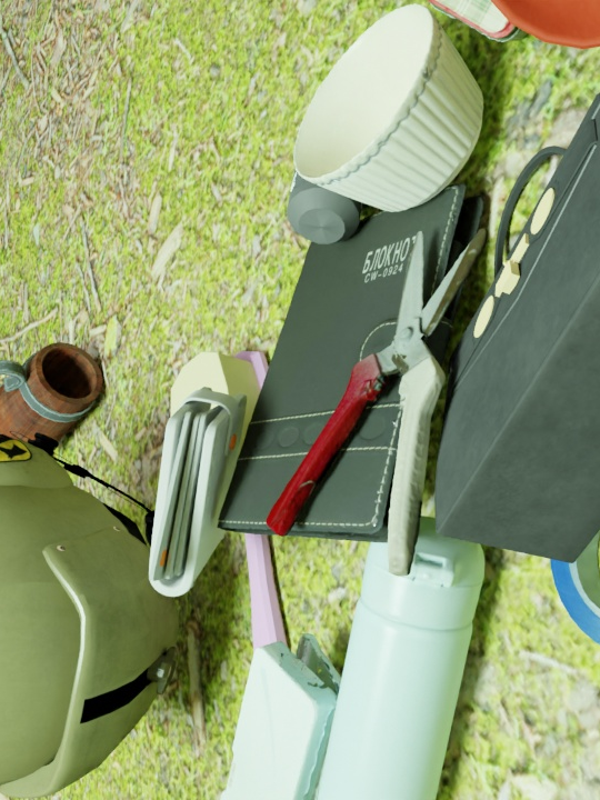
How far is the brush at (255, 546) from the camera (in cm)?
72.9
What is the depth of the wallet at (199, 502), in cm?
63.1
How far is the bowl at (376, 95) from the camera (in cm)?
58.7
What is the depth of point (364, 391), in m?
0.52
